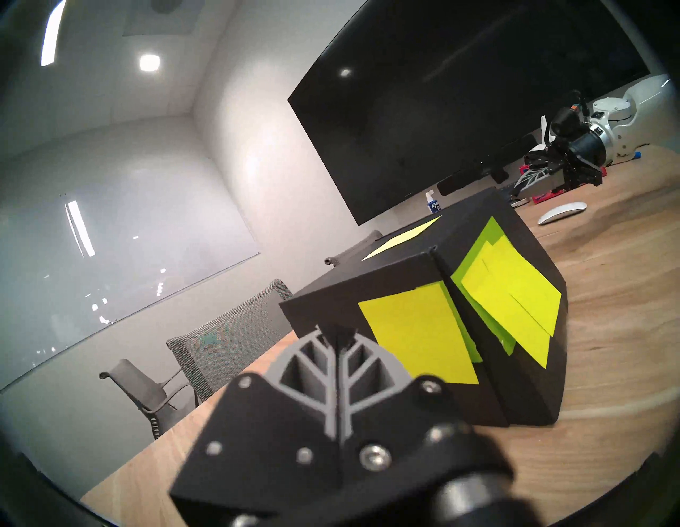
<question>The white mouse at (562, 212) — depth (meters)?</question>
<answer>0.486 m</answer>
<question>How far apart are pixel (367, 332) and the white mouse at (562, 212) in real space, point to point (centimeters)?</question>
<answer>54.9 cm</answer>
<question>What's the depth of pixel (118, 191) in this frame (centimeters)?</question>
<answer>201.7 cm</answer>
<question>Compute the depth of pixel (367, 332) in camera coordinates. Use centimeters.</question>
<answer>22.2 cm</answer>
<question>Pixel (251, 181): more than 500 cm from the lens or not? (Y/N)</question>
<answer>N</answer>
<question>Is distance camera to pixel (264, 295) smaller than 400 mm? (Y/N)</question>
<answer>N</answer>
